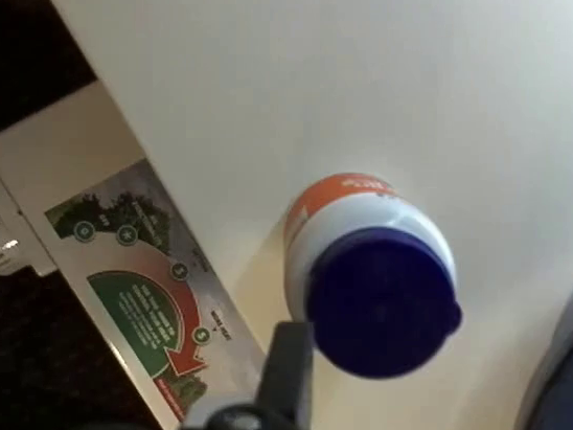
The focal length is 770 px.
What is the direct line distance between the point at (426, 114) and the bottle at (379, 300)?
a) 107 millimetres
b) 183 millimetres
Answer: a) 107 millimetres
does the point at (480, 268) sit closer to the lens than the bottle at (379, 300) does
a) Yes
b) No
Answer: b) No
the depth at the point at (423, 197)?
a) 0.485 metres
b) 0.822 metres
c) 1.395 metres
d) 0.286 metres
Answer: d) 0.286 metres
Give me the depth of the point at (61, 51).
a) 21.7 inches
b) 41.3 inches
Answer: b) 41.3 inches
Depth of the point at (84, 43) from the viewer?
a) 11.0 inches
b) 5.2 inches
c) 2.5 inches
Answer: a) 11.0 inches
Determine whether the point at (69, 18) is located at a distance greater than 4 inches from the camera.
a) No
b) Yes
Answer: b) Yes
